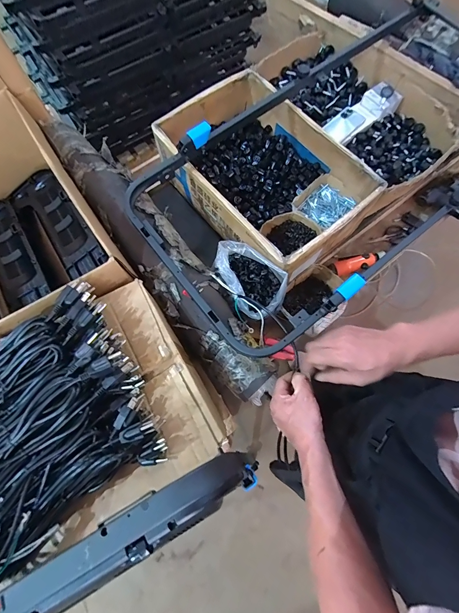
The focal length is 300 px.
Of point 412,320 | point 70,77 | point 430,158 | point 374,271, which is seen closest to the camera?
point 374,271

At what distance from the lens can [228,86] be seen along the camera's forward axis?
2.711 ft

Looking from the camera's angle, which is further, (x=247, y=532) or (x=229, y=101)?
(x=247, y=532)

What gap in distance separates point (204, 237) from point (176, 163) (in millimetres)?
354

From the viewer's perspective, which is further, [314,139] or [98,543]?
[314,139]

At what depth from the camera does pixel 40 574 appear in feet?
1.071

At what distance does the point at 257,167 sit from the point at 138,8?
0.951 meters

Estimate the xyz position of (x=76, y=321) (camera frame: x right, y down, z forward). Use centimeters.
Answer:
(-25.1, 2.5, 48.9)

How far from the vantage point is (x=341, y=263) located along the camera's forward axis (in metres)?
0.860

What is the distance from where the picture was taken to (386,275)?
1499 millimetres

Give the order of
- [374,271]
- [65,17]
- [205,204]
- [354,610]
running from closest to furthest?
[354,610], [374,271], [205,204], [65,17]

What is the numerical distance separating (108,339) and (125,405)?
0.367ft

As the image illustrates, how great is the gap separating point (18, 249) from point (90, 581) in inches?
30.71

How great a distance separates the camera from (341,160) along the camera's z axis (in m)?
0.762

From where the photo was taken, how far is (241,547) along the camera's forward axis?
1.241 meters

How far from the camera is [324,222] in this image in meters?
0.815

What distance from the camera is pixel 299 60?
96.5 cm

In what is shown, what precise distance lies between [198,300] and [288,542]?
1.235 metres

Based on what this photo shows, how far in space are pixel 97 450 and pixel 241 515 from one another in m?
1.097

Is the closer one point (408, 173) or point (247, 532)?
point (408, 173)

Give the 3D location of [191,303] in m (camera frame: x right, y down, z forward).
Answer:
(-0.077, -0.007, 0.603)

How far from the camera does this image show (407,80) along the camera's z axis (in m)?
0.862

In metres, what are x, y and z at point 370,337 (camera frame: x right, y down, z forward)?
(0.223, 0.049, 0.474)
